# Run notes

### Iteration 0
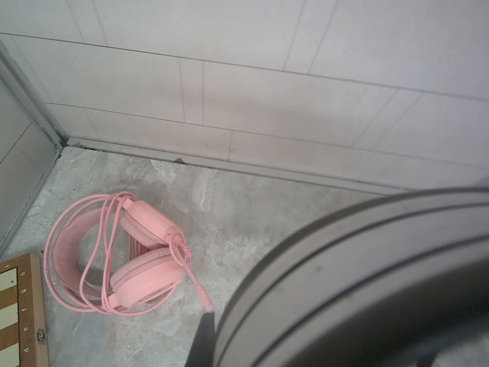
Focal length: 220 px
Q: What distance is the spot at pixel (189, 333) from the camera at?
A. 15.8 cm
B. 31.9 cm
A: B. 31.9 cm

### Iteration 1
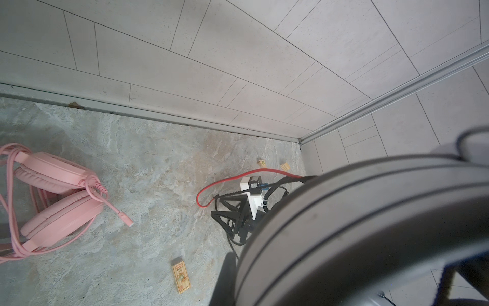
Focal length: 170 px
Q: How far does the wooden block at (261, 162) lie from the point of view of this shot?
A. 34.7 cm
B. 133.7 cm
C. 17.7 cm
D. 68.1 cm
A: D. 68.1 cm
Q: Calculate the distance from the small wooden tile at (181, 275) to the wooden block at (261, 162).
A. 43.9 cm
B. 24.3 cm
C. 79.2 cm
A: A. 43.9 cm
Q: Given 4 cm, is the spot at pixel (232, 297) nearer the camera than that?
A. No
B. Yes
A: A. No

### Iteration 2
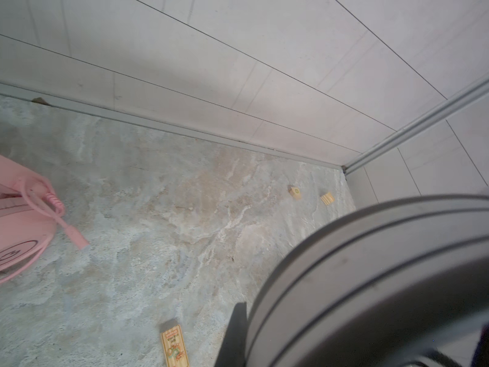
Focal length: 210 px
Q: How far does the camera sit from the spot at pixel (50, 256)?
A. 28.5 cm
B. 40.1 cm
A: A. 28.5 cm

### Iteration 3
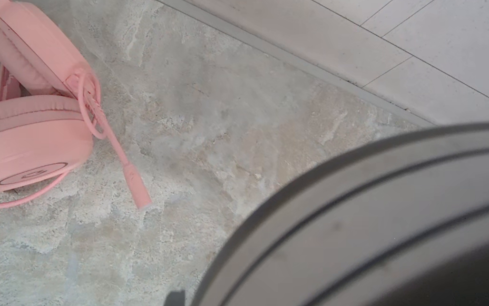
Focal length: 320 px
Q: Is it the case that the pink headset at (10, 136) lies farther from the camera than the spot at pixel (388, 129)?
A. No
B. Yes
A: A. No

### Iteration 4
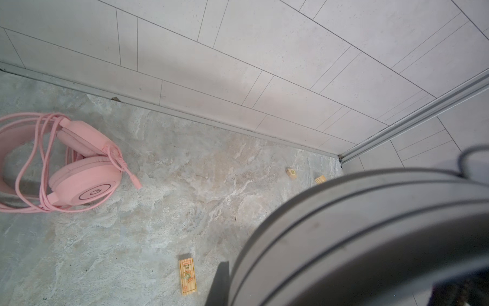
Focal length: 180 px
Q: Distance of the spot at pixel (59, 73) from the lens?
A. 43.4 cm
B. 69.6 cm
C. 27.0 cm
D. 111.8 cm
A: A. 43.4 cm
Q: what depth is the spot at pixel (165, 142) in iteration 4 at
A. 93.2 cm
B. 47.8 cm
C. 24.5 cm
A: B. 47.8 cm
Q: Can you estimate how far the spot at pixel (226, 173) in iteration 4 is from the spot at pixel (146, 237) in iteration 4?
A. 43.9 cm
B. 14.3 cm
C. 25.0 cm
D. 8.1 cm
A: C. 25.0 cm
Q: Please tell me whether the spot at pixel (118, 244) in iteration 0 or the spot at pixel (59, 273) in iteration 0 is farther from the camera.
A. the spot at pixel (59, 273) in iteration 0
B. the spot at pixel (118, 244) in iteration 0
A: B. the spot at pixel (118, 244) in iteration 0
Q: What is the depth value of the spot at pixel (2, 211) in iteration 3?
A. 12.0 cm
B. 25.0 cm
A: B. 25.0 cm
